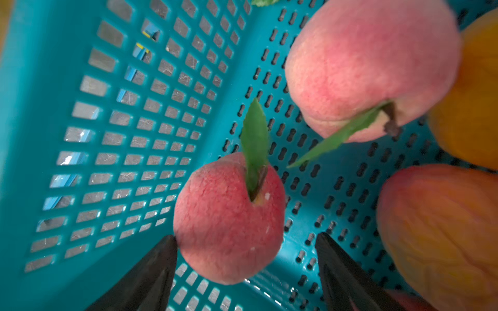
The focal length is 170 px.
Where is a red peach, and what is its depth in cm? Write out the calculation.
Position in the image: (229, 230)
Opposite edges: (178, 244), (285, 195)
Size in pixels = √((285 − 178)² + (244 − 195)²) = 118 px
Real size ≈ 6.2 cm
Distance from the camera = focal length × real size ÷ size in pixels = 170 × 6.2 ÷ 118 = 8.9 cm
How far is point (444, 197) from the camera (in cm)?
7.9
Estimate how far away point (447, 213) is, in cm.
7.6
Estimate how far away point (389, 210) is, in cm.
9.9
